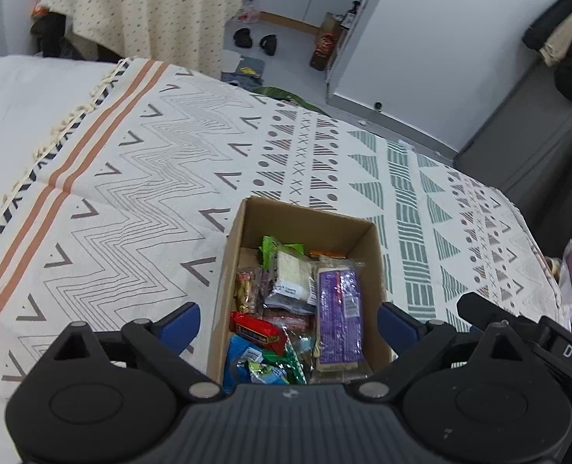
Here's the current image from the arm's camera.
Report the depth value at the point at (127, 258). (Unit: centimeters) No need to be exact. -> ~32cm
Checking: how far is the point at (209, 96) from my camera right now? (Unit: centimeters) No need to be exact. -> ~54cm
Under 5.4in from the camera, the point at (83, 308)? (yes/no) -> no
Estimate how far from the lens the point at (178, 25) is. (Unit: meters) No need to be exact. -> ~0.57m
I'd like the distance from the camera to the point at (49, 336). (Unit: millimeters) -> ~231mm
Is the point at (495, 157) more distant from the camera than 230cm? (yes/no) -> no
